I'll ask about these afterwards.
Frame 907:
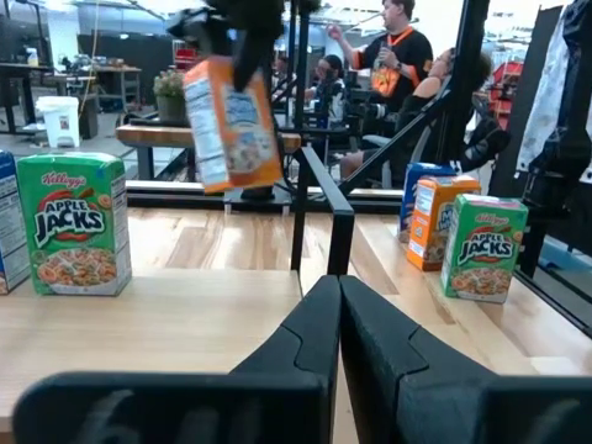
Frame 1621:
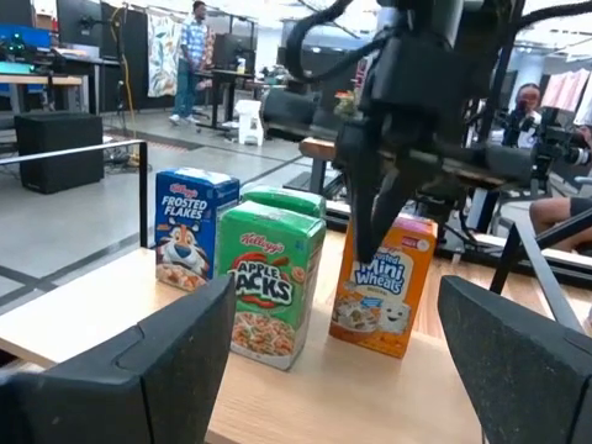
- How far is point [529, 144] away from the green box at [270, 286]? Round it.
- Estimated: 173 cm.
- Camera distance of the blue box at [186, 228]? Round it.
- That's 40 cm.
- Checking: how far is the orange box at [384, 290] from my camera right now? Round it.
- Estimated at 34 cm.
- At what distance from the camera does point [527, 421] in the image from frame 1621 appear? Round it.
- 7 cm or so.
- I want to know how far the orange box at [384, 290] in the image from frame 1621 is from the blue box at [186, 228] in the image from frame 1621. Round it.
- Just about 20 cm.
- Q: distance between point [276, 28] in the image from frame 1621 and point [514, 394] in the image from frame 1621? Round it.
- Looks like 470 cm.
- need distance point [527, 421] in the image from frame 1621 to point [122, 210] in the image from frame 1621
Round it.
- 310 cm
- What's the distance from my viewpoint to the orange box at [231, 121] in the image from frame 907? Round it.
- It's 38 cm away.
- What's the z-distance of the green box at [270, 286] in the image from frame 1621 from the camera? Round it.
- It's 32 cm away.
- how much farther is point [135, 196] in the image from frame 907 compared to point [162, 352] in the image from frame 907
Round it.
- Roughly 44 cm farther from the camera.
